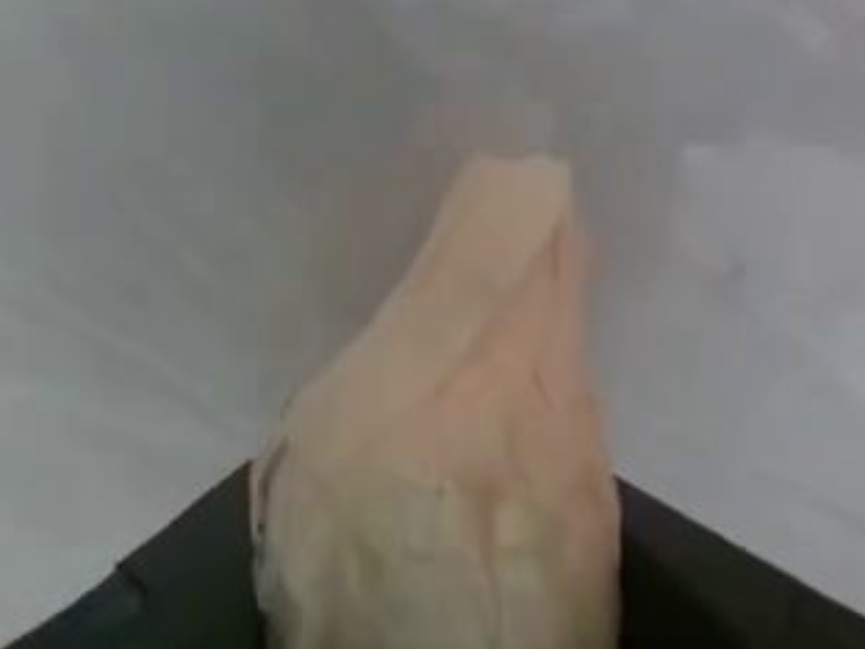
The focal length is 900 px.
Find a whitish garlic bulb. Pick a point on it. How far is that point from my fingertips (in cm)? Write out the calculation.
Where the fingertips would meet: at (435, 492), depth ≈ 10.9 cm
Whitish garlic bulb: at (447, 528), depth ≈ 7.9 cm
Ahead = object depth − fingertip depth = 7.9 − 10.9 = -3.0 cm
Right of the fingertips ≈ -0.2 cm
Down from the fingertips ≈ -0.2 cm
Total distance = √(ahead² + right² + down²) = √((-3.0)² + (-0.2)² + (-0.2)²) = 3.0 cm
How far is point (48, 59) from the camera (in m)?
0.097
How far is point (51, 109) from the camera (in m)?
0.099
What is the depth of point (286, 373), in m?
0.117
